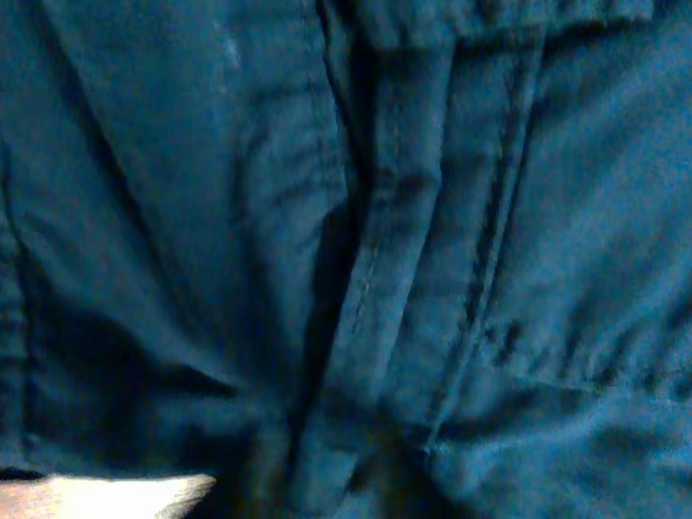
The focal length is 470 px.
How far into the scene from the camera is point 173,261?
96 mm

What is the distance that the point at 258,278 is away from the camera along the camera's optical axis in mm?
98

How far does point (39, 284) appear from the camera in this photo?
9.3 cm

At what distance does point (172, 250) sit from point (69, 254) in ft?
0.067

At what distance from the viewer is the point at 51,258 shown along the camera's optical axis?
3.65 inches

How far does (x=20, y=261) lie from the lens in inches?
3.64

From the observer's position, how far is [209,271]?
0.097 m

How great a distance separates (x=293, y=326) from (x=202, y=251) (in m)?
0.025

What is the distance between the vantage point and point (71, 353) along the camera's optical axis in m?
0.092

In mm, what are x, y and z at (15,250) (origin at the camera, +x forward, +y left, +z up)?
(92, 67, 2)

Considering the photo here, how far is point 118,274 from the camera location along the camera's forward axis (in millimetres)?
94

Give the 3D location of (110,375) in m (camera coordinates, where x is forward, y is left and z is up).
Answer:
(0.092, 0.047, -0.023)

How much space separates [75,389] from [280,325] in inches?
1.69

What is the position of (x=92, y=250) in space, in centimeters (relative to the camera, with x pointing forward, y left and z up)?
(9.3, 5.2, 0.2)

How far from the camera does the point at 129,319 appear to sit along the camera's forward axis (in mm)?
95
